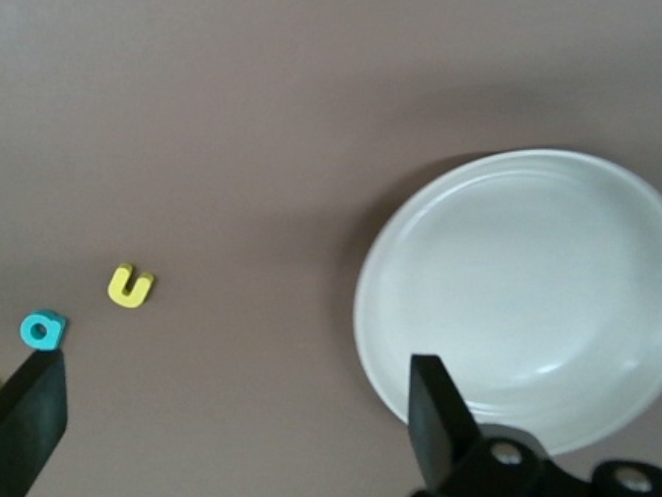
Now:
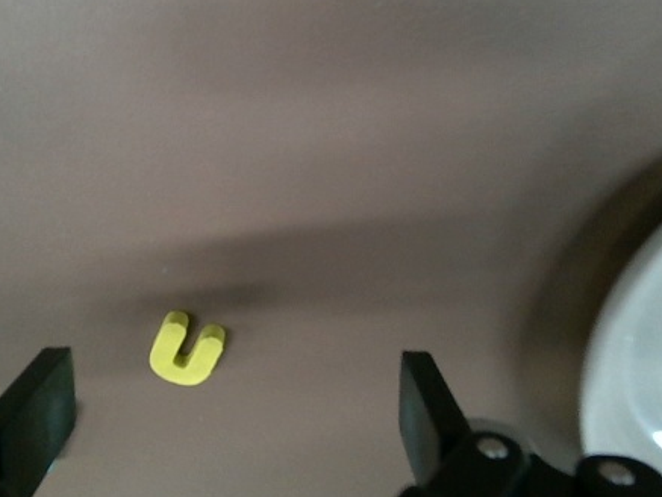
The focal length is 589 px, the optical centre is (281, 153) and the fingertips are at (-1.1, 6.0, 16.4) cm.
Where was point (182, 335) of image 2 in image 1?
[127, 276]
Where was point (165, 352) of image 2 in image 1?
[117, 286]
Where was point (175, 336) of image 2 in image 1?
[123, 276]
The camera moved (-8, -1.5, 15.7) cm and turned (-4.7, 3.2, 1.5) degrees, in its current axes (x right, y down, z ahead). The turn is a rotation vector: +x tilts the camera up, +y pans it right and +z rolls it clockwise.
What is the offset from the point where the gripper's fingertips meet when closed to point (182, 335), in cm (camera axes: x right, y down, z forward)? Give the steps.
Same point in image 1: (127, 276)
Lens distortion: small
Corrected for the turn = (127, 276) rotated by (4.7, -3.2, -1.5) degrees = (96, 232)
Shift in y = 232 − 335 = -103 px
Pixels from centre = 232 − 153 = 79 px
Depth = (focal length × move down − pixels from centre × move ahead) / shift = (589 × (-1.5) − 79 × 15.7) / (-103) = (-883.5 − 1240.3) / (-103) = -2123.8 / (-103) = 20.6 cm
Right of the camera = (x − centre x) × depth / focal length = (182 − 281) × 20.6 / 589 = -3.5 cm
Down from the camera = (y − centre y) × depth / focal length = (335 − 153) × 20.6 / 589 = 6.4 cm
Offset = (right, down, depth) − fingertips = (-3.5, 6.4, 20.6) − (-1.1, 6.0, 16.4) = (-2.4, 0.4, 4.2) cm
Between the fingers? no
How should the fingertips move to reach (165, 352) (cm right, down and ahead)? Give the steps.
Same point in image 1: (117, 286)
Lens distortion: small
Corrected for the turn = (117, 286) rotated by (4.7, -3.2, -1.5) degrees = (87, 243)
Shift in y = 243 − 352 = -109 px
Pixels from centre = 243 − 153 = 90 px
Depth = (focal length × move down − pixels from centre × move ahead) / shift = (589 × (-1.5) − 90 × 15.7) / (-109) = (-883.5 − 1413) / (-109) = -2296.5 / (-109) = 21.1 cm
Right of the camera = (x − centre x) × depth / focal length = (165 − 281) × 21.1 / 589 = -4.2 cm
Down from the camera = (y − centre y) × depth / focal length = (352 − 153) × 21.1 / 589 = 7.1 cm
Offset = (right, down, depth) − fingertips = (-4.2, 7.1, 21.1) − (-1.1, 6.0, 16.4) = (-3.1, 1.1, 4.7) cm
Between the fingers? no
